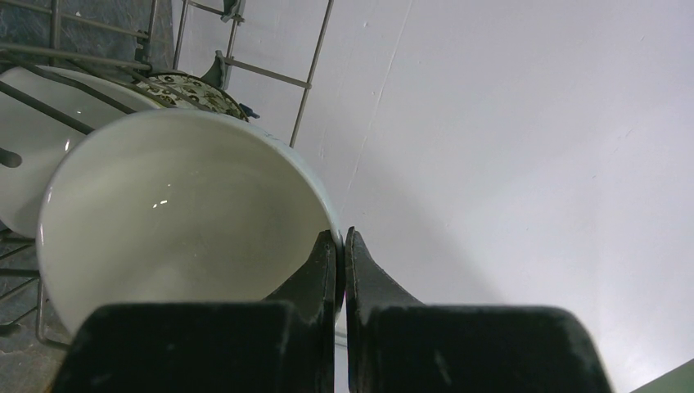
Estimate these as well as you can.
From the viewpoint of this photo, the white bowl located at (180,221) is 17.3 centimetres away.
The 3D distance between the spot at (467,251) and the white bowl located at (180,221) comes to 48.0 centimetres.
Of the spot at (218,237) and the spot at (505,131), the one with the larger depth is the spot at (505,131).
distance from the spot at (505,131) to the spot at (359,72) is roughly 19.3 centimetres
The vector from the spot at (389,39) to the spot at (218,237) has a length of 30.2 centimetres.
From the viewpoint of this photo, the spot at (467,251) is 55.9 centimetres away.
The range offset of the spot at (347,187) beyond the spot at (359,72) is 10.4 centimetres.
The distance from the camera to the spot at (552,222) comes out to 50.9 centimetres.
